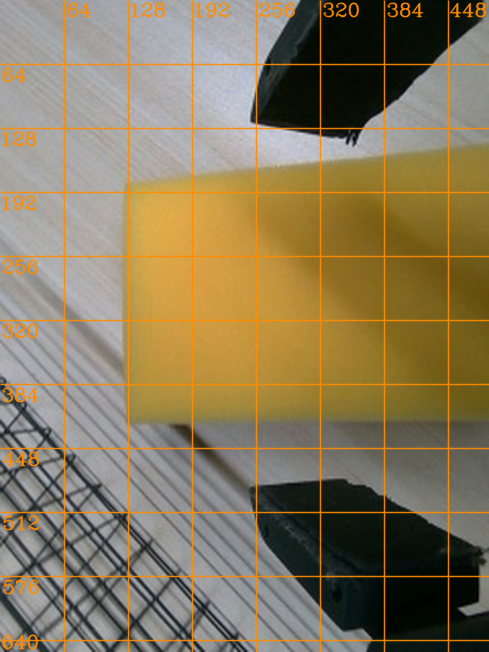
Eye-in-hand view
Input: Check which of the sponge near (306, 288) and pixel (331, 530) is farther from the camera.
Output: the sponge near (306, 288)
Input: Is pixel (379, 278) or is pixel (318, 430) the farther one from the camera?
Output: pixel (318, 430)
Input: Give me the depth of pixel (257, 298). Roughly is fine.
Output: approx. 12 cm
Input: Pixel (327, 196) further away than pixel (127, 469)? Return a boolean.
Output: false
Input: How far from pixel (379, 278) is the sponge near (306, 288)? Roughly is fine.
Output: approx. 2 cm
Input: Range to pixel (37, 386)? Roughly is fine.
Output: approx. 16 cm
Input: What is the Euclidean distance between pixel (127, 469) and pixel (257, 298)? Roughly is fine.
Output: approx. 8 cm
